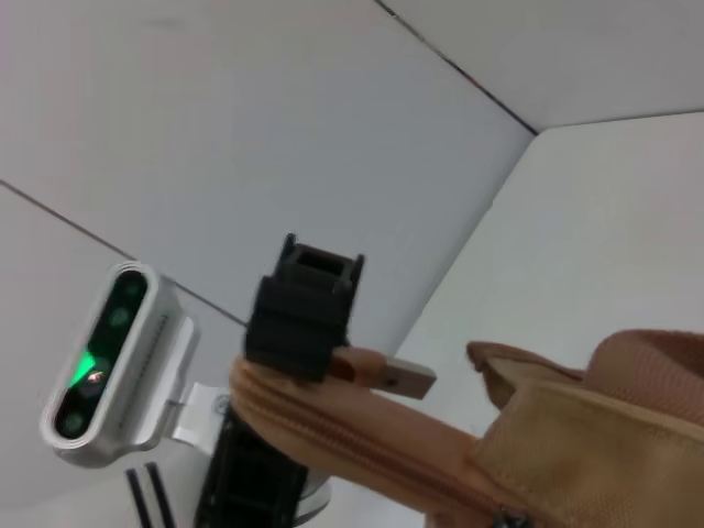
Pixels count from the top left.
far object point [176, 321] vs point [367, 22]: Point [367, 22].
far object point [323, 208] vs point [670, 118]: Point [323, 208].
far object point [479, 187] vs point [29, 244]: Point [479, 187].
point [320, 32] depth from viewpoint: 76 cm.
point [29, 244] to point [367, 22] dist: 45 cm.
